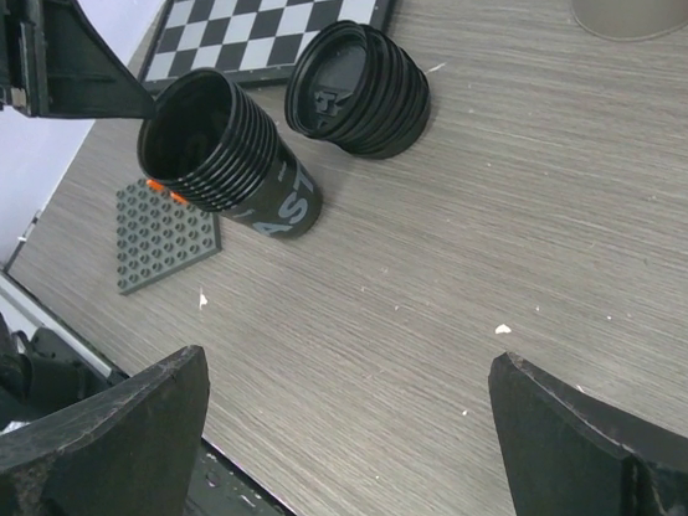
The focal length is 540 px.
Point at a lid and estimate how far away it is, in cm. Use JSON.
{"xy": [357, 89], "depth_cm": 38.8}
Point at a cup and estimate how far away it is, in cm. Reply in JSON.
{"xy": [230, 155], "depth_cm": 35.3}
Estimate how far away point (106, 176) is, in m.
0.632
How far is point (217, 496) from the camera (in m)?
0.434
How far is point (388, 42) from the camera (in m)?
0.399
